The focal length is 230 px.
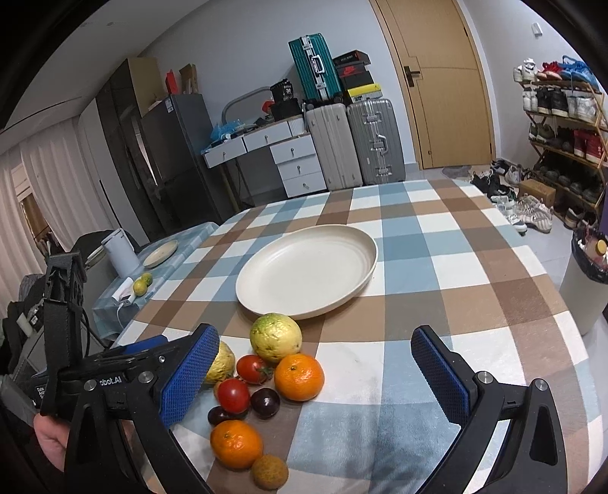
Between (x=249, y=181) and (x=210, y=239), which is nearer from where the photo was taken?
(x=210, y=239)

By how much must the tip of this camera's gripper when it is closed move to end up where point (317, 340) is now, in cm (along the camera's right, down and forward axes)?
(0.1, 4.4, 10.4)

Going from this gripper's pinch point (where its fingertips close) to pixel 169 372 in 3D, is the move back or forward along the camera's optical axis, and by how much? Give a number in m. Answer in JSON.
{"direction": "back", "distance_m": 0.062}

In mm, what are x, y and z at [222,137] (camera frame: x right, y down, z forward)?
(-857, -1158, 1821)

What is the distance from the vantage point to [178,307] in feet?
1.171

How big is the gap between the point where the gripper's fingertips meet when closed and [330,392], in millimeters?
92

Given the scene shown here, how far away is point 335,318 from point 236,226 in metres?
0.455

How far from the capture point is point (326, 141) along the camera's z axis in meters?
1.690

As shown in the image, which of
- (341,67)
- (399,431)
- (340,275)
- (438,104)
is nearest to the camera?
(399,431)

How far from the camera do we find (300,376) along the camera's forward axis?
0.168m

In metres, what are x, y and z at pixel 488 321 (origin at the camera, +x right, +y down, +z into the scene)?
(0.174, 0.059, 0.181)

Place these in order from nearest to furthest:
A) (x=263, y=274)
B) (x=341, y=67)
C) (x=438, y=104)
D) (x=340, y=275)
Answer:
(x=340, y=275), (x=263, y=274), (x=341, y=67), (x=438, y=104)

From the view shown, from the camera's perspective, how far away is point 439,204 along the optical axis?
0.408 meters

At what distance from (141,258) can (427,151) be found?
2.695 meters

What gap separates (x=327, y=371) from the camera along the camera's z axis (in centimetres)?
19.9

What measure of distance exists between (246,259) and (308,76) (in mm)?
1779

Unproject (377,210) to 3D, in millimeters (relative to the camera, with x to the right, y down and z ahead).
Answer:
(126, -104, 450)

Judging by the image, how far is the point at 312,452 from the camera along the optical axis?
5.36 inches

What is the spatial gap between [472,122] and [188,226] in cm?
344.1

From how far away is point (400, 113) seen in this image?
190.9 cm

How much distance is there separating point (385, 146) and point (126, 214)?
3.388 meters

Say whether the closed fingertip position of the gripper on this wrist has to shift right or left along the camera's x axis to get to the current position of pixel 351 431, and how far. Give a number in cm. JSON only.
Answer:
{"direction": "right", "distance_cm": 2.7}

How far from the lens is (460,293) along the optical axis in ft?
0.736

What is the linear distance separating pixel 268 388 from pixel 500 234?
37.9 centimetres

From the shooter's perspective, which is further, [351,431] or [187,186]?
[187,186]

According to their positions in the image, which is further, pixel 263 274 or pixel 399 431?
pixel 263 274

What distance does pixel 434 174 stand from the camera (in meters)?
2.061
